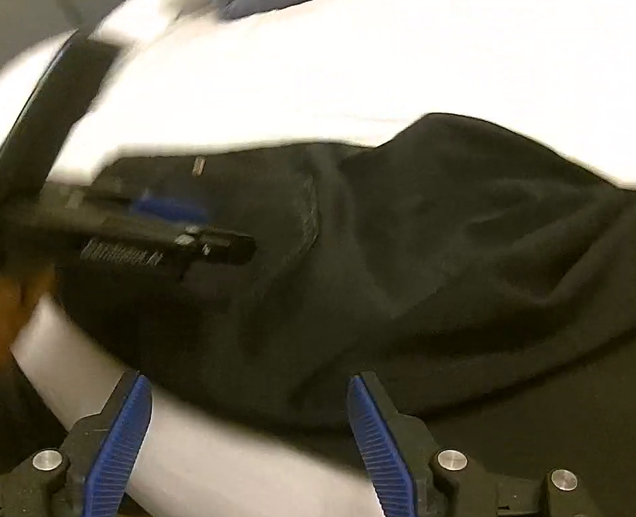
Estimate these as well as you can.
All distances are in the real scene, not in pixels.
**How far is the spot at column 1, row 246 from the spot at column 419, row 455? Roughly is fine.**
~7 in.

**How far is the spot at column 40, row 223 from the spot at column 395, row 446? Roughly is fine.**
~6 in.

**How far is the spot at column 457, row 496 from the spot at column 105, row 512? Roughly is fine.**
~3 in.

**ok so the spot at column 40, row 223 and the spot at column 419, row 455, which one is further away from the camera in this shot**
The spot at column 40, row 223.

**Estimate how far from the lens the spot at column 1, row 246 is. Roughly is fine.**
~6 in.

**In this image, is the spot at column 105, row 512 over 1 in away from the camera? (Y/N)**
Y.

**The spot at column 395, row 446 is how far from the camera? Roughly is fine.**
~3 in.

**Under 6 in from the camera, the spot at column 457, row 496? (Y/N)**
Y.

